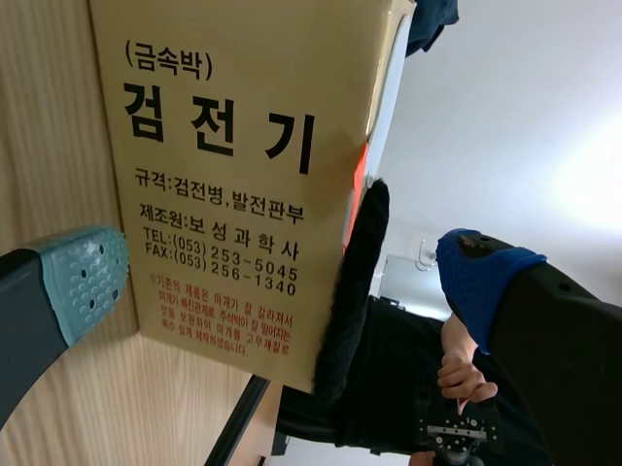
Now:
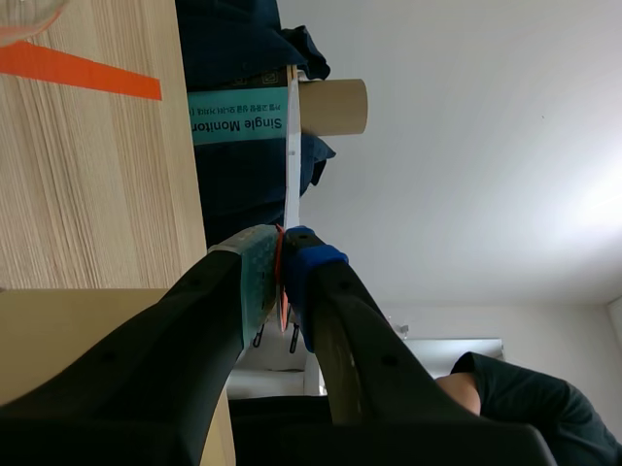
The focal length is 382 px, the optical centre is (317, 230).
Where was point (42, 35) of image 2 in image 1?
out of view
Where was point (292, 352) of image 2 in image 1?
hidden
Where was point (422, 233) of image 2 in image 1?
[489, 159]
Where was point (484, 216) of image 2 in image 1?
[563, 155]
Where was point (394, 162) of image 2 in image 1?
[491, 69]
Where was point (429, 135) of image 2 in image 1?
[542, 44]
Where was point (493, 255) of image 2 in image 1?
[553, 202]
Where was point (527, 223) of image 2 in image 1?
[606, 175]
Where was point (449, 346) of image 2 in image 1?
hidden
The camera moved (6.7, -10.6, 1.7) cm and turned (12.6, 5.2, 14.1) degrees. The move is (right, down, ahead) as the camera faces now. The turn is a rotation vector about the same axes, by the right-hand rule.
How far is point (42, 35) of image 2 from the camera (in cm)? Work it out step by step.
Same point in image 1: out of view, so can't triangulate
Estimated depth ≈ 22.6 cm
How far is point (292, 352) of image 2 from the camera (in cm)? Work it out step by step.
Same point in image 1: hidden, so can't triangulate
Estimated depth ≈ 241.8 cm
